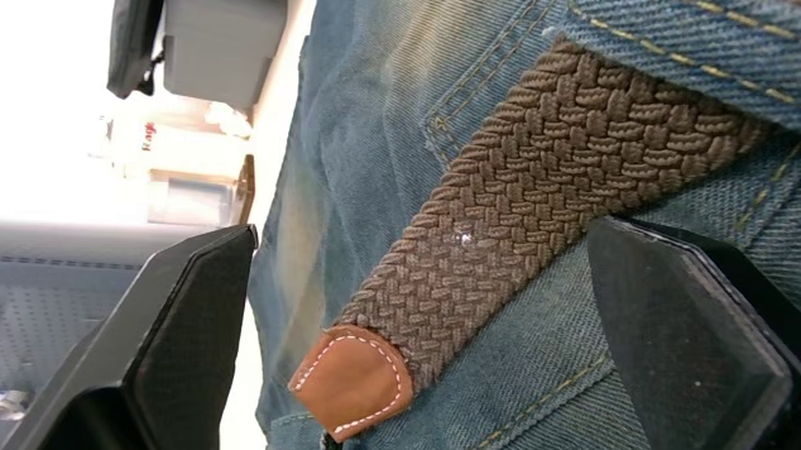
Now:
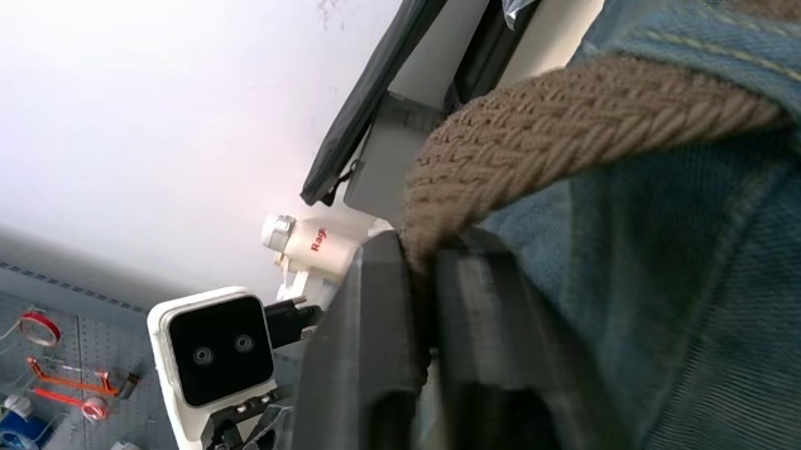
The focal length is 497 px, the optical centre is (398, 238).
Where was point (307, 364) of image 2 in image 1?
on the gripper
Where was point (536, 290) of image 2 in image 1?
on the gripper
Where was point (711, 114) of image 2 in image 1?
moved
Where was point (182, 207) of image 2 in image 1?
out of view
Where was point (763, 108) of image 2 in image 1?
moved
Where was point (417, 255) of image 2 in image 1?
moved
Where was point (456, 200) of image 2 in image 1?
moved
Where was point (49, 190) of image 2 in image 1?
out of view
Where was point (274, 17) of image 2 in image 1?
out of view
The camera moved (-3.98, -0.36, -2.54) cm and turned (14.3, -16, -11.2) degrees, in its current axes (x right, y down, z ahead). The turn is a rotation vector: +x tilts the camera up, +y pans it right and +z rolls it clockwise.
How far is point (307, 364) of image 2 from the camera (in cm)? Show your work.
Same point in image 1: it moves with the camera, so can't triangulate
Estimated depth ≈ 6.6 cm
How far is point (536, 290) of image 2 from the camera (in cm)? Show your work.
Same point in image 1: it moves with the camera, so can't triangulate
Estimated depth ≈ 7.0 cm
